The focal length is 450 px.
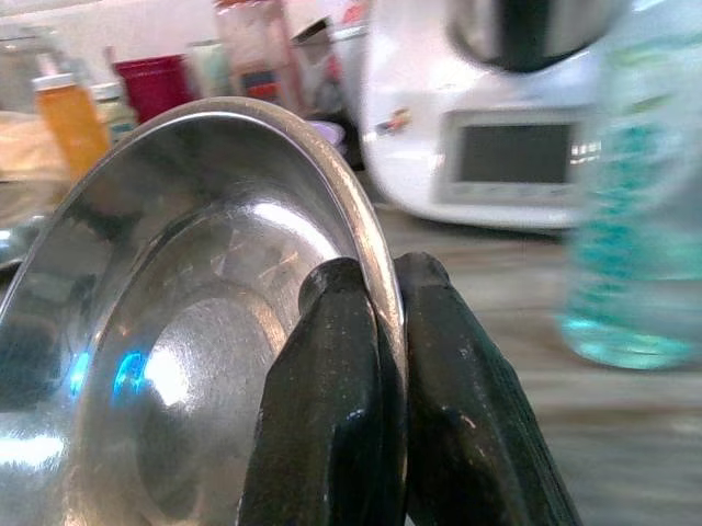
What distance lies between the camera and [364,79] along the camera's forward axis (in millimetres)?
409

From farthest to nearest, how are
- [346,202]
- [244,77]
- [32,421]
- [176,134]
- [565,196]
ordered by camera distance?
[244,77]
[565,196]
[32,421]
[176,134]
[346,202]

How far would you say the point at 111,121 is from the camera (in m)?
0.569

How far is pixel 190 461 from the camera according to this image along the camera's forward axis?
0.135 meters

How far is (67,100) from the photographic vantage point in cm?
44.1

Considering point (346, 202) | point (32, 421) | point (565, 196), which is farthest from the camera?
point (565, 196)

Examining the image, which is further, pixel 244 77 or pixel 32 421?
pixel 244 77

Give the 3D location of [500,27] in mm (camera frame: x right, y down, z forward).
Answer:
(117, -180, 350)

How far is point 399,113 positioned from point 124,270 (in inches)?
11.09

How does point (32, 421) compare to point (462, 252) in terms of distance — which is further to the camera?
point (462, 252)

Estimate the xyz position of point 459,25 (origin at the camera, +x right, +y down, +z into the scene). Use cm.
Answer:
(9.2, -19.7, 38.0)

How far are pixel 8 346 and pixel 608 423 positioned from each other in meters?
0.242

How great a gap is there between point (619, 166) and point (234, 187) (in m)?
0.154

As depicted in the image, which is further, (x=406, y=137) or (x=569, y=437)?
(x=406, y=137)

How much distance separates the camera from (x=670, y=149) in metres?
0.164

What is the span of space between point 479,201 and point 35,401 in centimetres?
29.6

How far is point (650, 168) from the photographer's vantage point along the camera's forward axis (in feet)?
0.564

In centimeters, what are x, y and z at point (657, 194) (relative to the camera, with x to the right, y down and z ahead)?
(11.9, -2.4, 17.3)

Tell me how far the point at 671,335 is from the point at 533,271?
0.373 ft

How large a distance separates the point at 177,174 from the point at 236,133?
0.042 meters

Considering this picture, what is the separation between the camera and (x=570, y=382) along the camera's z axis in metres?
0.213

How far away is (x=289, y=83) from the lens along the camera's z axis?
48.7 cm

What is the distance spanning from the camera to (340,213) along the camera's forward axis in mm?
88
